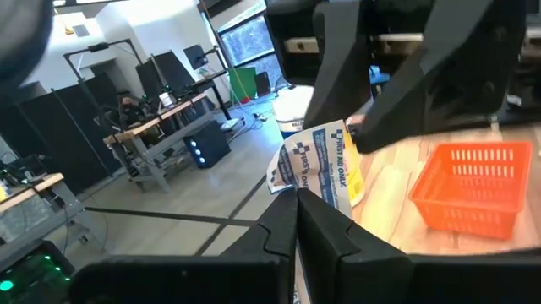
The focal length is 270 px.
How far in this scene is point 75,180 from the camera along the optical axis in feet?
14.342

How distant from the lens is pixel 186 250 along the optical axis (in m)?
2.175

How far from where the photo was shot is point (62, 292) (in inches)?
82.43

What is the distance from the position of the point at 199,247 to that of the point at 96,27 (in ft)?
14.932

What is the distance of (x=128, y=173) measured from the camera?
151.45 inches

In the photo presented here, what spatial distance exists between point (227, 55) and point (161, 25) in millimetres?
1320

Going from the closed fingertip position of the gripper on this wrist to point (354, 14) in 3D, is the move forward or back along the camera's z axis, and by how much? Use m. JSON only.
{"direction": "forward", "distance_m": 0.025}

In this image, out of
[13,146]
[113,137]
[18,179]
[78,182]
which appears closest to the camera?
[18,179]

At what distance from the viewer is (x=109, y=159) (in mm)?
4712

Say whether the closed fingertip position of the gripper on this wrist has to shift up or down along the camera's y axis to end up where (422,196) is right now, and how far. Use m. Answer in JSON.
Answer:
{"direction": "down", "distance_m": 0.039}

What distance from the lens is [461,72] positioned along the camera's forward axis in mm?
119

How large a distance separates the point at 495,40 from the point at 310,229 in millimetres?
108

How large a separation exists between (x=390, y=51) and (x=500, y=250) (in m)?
0.303

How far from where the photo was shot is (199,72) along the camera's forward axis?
4.854 meters

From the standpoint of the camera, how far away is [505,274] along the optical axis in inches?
1.39

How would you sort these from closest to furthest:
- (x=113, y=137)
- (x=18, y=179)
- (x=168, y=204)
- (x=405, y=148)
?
1. (x=405, y=148)
2. (x=18, y=179)
3. (x=168, y=204)
4. (x=113, y=137)

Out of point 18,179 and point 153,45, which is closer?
point 18,179

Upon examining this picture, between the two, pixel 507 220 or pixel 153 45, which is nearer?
pixel 507 220

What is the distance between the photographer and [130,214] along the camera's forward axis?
337.6cm

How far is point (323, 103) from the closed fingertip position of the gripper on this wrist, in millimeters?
45

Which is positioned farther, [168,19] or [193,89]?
[168,19]

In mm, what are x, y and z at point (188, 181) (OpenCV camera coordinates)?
(-1108, 355, 3639)

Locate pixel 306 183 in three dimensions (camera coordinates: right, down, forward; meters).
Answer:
(0.014, 0.012, 0.110)

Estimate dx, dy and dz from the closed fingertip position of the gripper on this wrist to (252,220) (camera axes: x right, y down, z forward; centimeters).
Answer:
(-17.1, 51.6, 210.0)

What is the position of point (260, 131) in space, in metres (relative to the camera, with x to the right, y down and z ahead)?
(-0.188, -0.380, 4.493)

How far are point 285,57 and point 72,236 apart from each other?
11.985ft

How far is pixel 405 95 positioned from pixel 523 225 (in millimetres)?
352
